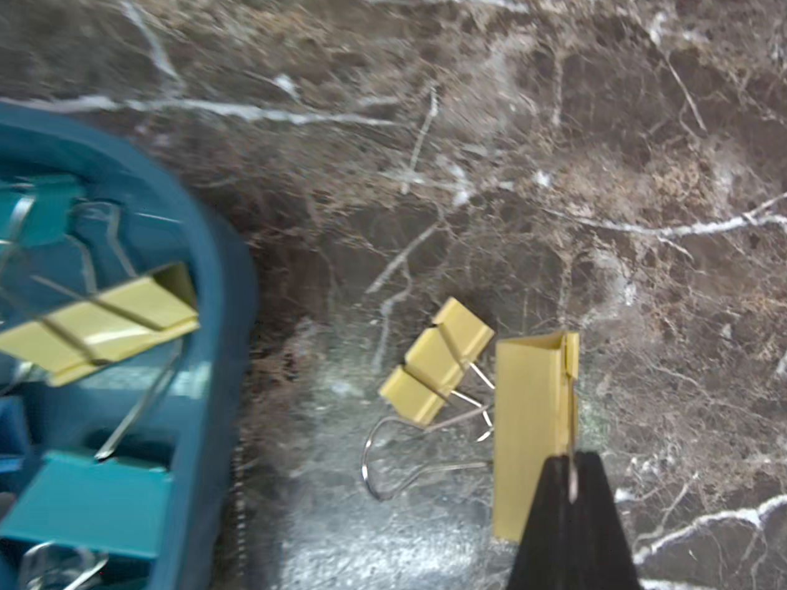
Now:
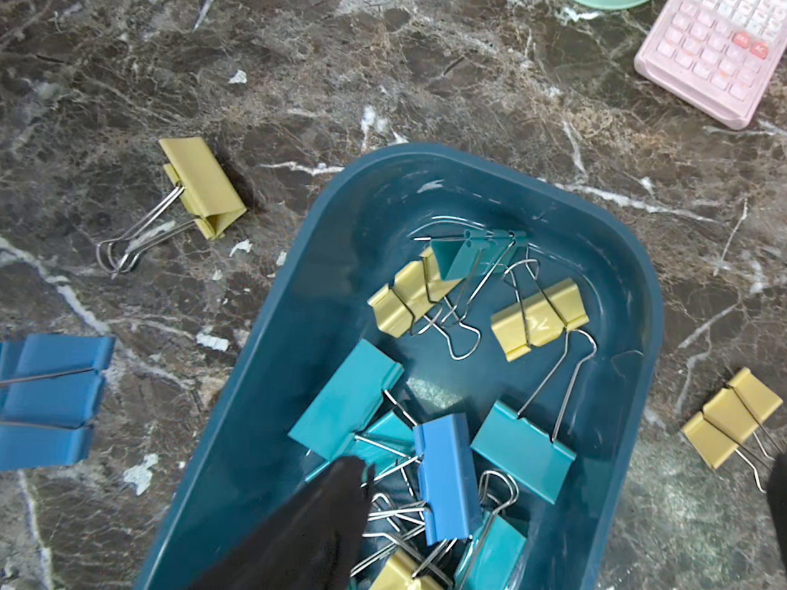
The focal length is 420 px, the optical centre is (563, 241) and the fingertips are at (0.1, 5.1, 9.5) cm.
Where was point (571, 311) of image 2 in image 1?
[159, 310]
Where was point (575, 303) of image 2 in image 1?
[163, 295]
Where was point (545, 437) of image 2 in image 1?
[148, 473]
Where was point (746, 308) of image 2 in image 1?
[450, 225]
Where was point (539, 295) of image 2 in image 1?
[85, 294]
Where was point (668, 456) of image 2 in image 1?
[371, 426]
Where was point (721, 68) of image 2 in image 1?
out of view
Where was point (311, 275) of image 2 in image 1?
out of view
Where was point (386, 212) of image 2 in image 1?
out of view
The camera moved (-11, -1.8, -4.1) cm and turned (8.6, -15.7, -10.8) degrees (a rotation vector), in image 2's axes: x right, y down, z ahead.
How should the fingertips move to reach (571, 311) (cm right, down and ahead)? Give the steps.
Same point in image 1: (159, 310)
Lens distortion: small
Without the rotation = (159, 310) rotated by (-8.6, 15.7, 10.8) degrees = (322, 302)
Disparity in x = 322 - 571 = -249 px
Pixels from centre = 322 - 563 = -241 px
Depth = (focal length * move right - pixels from centre * move ahead) / disparity = (420 * (-11) - (-241) * (-4.1)) / (-249) = (-4620 - 988.1) / (-249) = -5608.1 / (-249) = 22.5 cm
Right of the camera ≈ 0.4 cm
Down from the camera ≈ 3.5 cm
From the fingertips = (right, down, depth) - fingertips = (0.4, 3.5, 22.5) - (0.1, 5.1, 9.5) = (0.3, -1.6, 13.0) cm
Between the fingers? no
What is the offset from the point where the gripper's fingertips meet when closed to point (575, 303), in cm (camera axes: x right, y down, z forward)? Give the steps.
Same point in image 1: (163, 295)
Lens distortion: small
Without the rotation = (163, 295) rotated by (-8.6, 15.7, 10.8) degrees = (328, 290)
Disparity in x = 328 - 575 = -247 px
Pixels from centre = 328 - 563 = -235 px
Depth = (focal length * move right - pixels from centre * move ahead) / disparity = (420 * (-11) - (-235) * (-4.1)) / (-247) = (-4620 - 963.5) / (-247) = -5583.5 / (-247) = 22.6 cm
Right of the camera ≈ 0.6 cm
Down from the camera ≈ 3.1 cm
From the fingertips = (right, down, depth) - fingertips = (0.6, 3.1, 22.6) - (0.1, 5.1, 9.5) = (0.5, -2.0, 13.1) cm
Between the fingers? no
